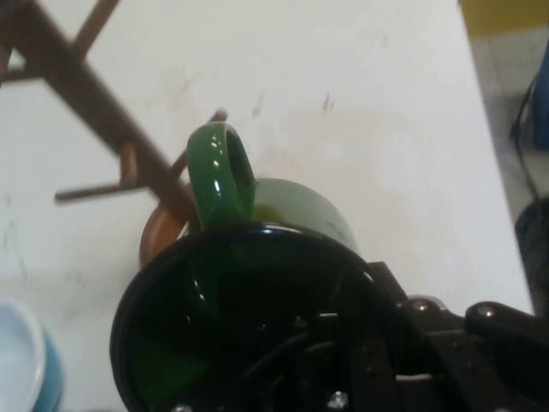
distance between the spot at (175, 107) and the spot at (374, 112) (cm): 23
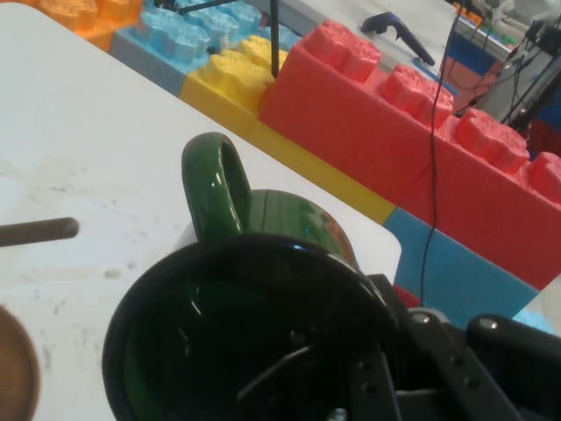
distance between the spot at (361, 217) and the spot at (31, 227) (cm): 49
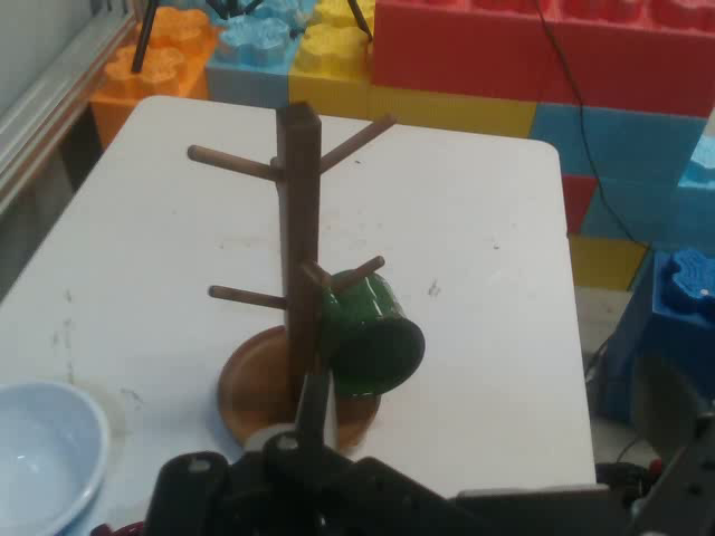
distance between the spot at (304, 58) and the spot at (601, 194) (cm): 62
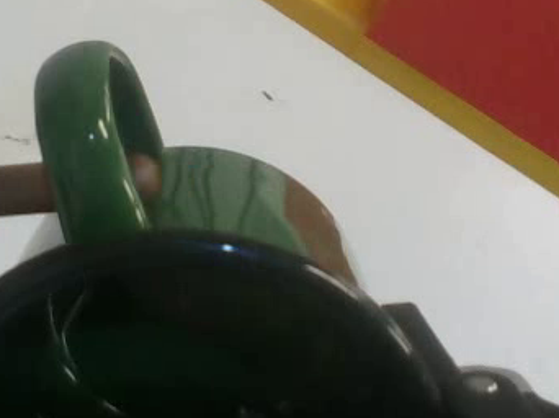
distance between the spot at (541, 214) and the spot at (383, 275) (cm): 15
